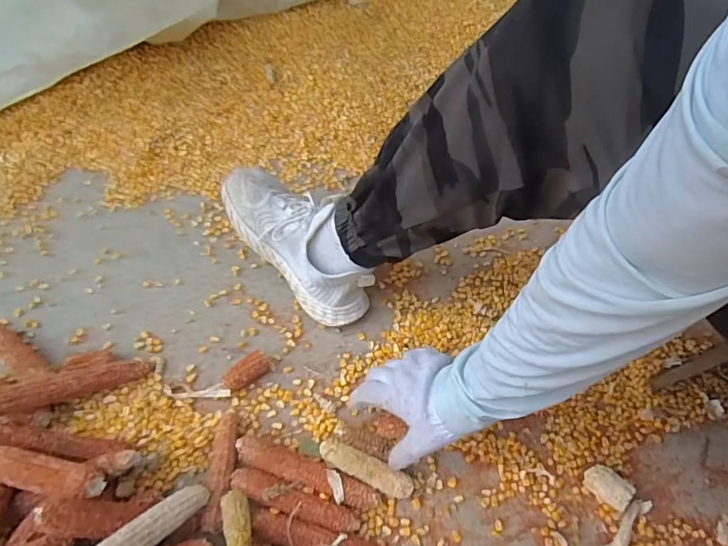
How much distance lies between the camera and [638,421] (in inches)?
23.09

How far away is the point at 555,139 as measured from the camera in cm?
39.6

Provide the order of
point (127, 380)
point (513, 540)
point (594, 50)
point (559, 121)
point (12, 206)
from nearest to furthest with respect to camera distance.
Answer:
point (594, 50) → point (559, 121) → point (513, 540) → point (127, 380) → point (12, 206)

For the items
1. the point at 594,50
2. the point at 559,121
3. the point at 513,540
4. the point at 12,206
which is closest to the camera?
the point at 594,50

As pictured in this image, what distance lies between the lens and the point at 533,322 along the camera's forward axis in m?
0.373

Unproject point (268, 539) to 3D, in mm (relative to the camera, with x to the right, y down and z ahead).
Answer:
(-100, 283, 511)

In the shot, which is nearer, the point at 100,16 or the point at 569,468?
the point at 569,468

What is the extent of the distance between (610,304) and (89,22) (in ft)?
2.979

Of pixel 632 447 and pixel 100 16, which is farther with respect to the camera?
pixel 100 16

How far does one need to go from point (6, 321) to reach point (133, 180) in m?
0.272

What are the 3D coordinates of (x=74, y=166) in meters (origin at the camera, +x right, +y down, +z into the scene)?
(-0.476, -0.178, 0.826)

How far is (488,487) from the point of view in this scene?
554mm

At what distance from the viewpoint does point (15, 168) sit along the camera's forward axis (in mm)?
816

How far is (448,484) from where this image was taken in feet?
1.824

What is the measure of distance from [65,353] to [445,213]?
528 mm

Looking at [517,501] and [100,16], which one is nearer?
[517,501]

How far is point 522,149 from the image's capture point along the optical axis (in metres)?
0.404

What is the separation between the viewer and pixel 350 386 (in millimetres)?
619

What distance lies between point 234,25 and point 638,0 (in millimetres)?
788

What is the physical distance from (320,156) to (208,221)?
0.726ft

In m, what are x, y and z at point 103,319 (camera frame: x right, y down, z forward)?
(-0.356, 0.064, 0.681)

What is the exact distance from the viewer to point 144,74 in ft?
2.892

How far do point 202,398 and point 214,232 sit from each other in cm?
26.6
